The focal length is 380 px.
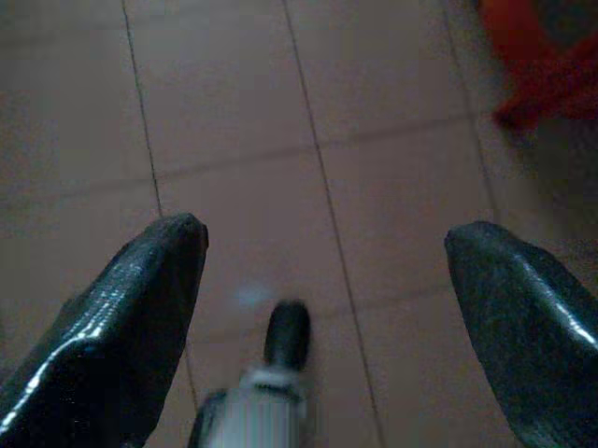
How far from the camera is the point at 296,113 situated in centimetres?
68.4

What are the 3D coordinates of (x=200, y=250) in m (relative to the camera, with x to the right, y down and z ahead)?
(-0.025, 0.008, 0.096)

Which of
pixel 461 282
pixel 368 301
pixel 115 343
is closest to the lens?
pixel 115 343

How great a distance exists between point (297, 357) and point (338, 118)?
41.9 cm

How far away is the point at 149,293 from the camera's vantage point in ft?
0.223

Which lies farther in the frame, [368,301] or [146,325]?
[368,301]

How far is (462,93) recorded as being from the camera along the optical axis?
2.265ft

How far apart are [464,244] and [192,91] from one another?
68.1 centimetres

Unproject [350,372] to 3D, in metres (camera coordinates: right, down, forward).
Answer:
(0.087, 0.258, 0.628)

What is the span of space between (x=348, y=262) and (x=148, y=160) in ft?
1.298

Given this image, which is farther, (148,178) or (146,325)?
(148,178)

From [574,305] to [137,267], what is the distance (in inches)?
2.96

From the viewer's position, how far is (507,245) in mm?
77

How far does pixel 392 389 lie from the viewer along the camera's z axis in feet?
2.051

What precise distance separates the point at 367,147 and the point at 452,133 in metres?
0.155

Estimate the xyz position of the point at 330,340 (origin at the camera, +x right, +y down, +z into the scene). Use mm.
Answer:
(54, 206, 635)

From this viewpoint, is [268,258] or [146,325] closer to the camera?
[146,325]

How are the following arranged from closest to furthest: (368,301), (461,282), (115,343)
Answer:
(115,343), (461,282), (368,301)

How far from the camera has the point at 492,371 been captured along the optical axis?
78mm

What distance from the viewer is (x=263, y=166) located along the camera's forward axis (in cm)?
67.1

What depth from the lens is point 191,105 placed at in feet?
2.244

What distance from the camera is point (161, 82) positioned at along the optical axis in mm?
690

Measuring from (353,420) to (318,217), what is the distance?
341mm
